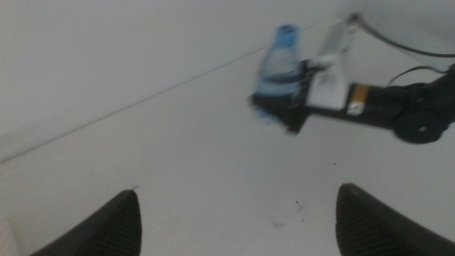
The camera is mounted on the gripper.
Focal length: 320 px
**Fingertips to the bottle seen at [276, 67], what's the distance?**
About 12.9in from the bottle seen at [276, 67].

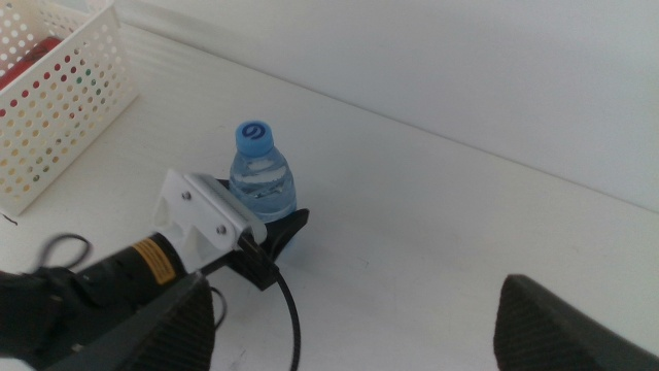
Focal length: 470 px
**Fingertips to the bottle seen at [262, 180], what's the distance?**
About 12.3in from the bottle seen at [262, 180].

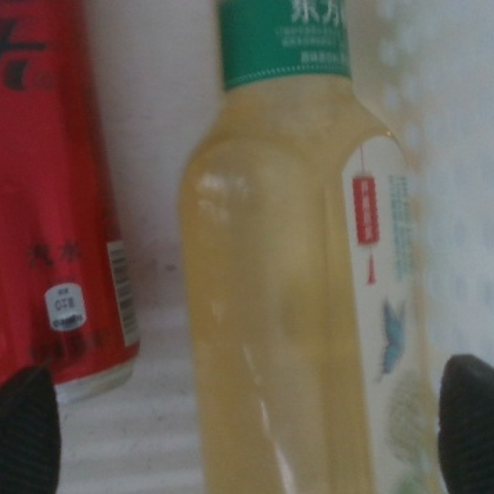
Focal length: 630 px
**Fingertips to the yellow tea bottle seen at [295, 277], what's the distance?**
About 1.9in from the yellow tea bottle seen at [295, 277].

